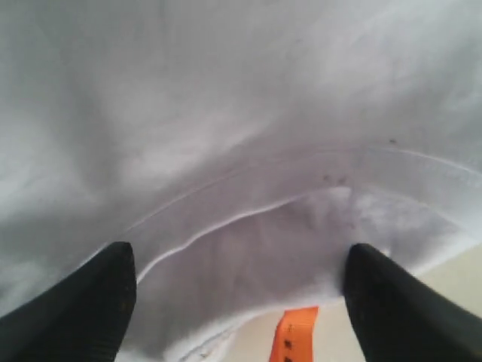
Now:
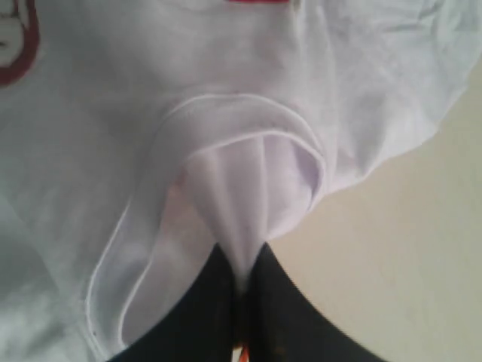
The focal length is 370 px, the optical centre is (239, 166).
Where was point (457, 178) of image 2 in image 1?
out of view
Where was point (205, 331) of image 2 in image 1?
on the gripper
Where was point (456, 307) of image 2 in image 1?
out of view
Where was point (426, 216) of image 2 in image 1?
out of view
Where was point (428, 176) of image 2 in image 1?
out of view
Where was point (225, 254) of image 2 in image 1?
on the gripper
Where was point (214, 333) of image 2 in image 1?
on the gripper
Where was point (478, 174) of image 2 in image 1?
out of view
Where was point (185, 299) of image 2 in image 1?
on the gripper
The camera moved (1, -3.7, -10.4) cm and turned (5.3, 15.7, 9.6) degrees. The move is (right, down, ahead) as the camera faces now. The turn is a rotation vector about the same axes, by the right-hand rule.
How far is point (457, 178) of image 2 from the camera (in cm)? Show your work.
Match in image 1: out of view, so can't triangulate
Depth ~ 28.3 cm
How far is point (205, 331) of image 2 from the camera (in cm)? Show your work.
Match in image 1: it moves with the camera, so can't triangulate
Depth ~ 7.0 cm
